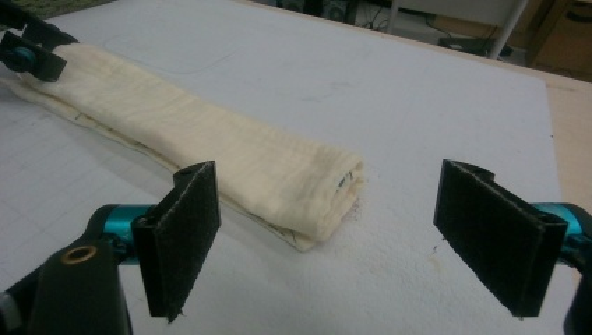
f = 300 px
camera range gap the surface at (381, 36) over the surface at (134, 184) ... 21 cm
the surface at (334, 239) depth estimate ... 18 cm
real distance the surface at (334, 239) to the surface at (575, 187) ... 20 cm
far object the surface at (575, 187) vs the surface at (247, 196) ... the surface at (575, 187)
